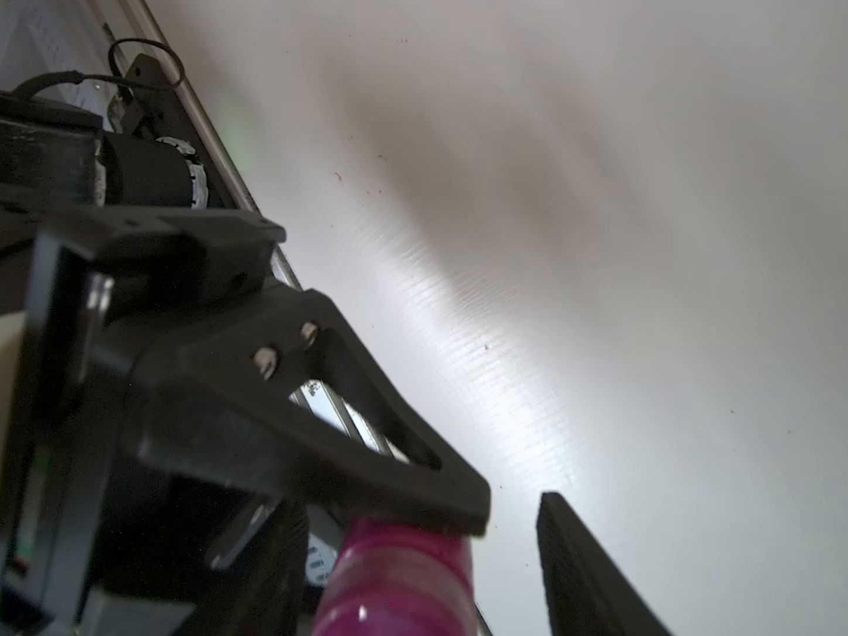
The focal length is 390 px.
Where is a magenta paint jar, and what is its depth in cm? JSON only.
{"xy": [398, 599], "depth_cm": 7.4}
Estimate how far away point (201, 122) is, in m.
0.29
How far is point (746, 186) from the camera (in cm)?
17.6
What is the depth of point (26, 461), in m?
0.08
